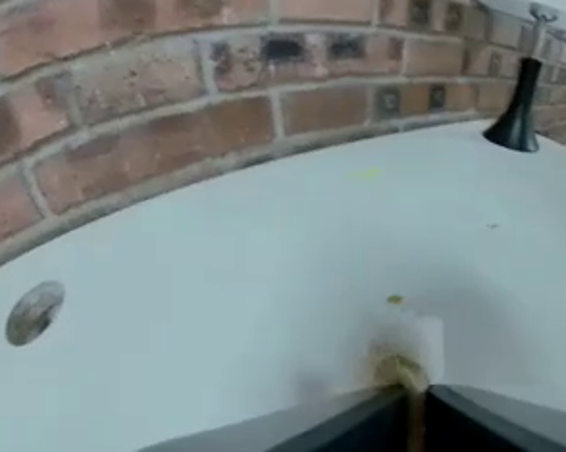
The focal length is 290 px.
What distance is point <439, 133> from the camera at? Estimated at 38.0 centimetres.
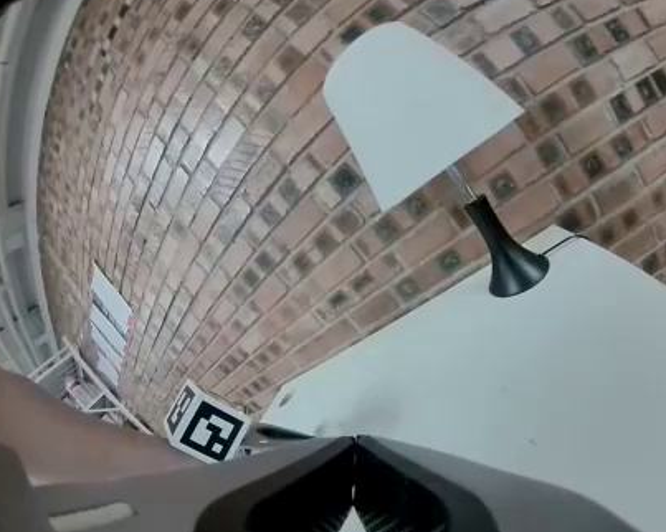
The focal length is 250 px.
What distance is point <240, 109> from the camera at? Estimated at 48.4 centimetres.
